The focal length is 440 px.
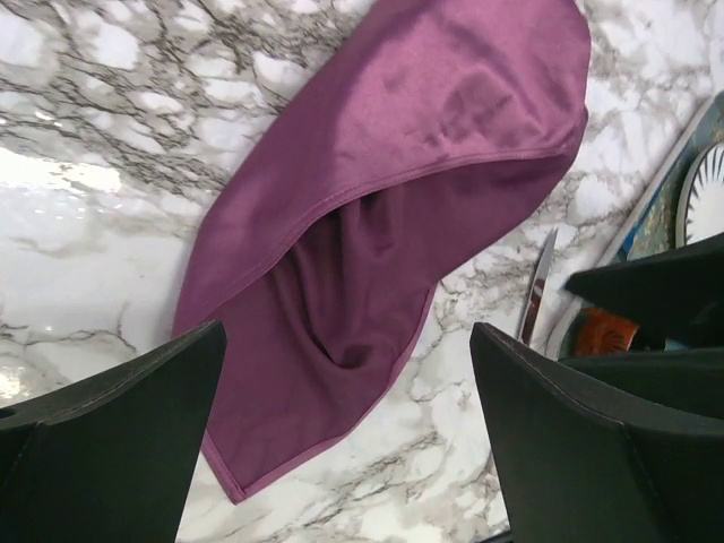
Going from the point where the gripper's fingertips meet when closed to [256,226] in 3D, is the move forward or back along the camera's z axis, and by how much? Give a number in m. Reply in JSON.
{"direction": "forward", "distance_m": 0.094}

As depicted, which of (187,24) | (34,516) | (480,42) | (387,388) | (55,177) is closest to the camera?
(34,516)

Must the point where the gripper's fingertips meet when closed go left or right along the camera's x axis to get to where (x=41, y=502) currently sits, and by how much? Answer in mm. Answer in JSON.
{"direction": "left", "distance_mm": 43}

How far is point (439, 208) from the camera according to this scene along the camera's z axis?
334 millimetres

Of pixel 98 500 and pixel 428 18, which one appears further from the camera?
pixel 428 18

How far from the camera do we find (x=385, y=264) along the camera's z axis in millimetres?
259

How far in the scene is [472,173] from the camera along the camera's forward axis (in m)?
0.340

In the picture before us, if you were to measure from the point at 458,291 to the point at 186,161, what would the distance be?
22.5 cm

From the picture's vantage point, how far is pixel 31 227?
213 mm

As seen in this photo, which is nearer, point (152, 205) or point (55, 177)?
point (55, 177)

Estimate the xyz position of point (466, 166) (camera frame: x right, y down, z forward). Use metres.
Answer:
(0.076, -0.083, 0.332)

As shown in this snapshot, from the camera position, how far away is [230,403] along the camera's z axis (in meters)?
0.274

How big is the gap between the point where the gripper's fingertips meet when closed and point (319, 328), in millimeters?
121

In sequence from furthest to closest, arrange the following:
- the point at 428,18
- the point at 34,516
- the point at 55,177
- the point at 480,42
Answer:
the point at 480,42 → the point at 428,18 → the point at 55,177 → the point at 34,516

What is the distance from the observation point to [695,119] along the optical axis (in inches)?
20.72

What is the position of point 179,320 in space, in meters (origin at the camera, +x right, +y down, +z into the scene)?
(-0.101, 0.024, 0.240)

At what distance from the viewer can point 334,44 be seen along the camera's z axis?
0.931 ft

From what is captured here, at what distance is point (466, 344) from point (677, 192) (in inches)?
13.79

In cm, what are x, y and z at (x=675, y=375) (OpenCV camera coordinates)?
(11.4, 3.6, 16.1)

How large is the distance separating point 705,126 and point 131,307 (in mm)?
642

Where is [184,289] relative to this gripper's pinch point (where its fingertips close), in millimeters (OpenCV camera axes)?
(-92, -12, 93)

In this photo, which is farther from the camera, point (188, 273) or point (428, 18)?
point (428, 18)

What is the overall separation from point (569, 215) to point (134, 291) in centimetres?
38.2

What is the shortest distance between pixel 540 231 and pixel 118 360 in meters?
0.352

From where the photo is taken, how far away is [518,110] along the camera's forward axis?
31.5 centimetres

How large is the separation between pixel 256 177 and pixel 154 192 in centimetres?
5.5

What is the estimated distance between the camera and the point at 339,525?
1.074ft
